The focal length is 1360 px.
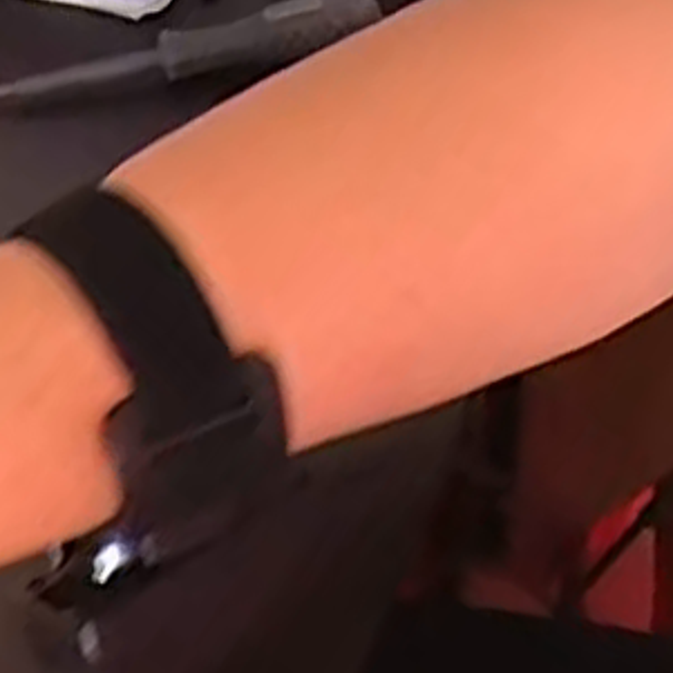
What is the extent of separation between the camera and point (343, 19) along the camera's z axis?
1.561ft

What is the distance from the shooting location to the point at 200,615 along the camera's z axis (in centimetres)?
31.7

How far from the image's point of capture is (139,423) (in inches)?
9.71

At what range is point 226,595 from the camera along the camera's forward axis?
1.040 ft

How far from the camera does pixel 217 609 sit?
318 millimetres

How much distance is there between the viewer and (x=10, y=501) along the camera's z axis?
23.6cm

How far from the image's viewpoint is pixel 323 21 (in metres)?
0.47

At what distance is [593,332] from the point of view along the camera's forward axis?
12.02 inches

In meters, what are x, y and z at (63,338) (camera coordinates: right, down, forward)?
(-0.048, 0.000, 0.237)

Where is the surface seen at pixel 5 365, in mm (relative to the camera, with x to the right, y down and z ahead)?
(-57, 5, 233)

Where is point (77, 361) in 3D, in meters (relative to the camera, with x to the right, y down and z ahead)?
(-0.045, 0.004, 0.238)

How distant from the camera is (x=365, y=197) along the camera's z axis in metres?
0.27
